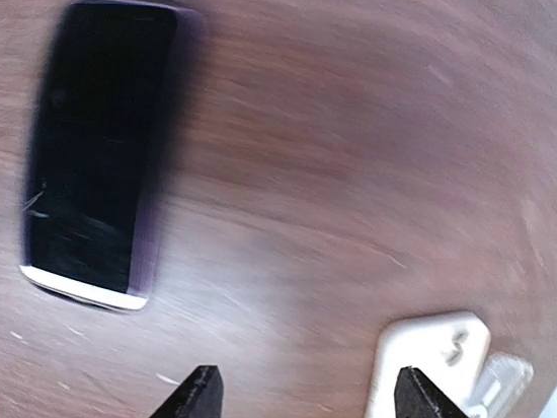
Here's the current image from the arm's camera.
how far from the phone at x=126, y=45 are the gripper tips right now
From the end effector fingertips to the phone at x=126, y=45 it is 155 mm.
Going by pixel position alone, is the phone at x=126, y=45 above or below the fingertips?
In the photo, the phone at x=126, y=45 is above the fingertips.
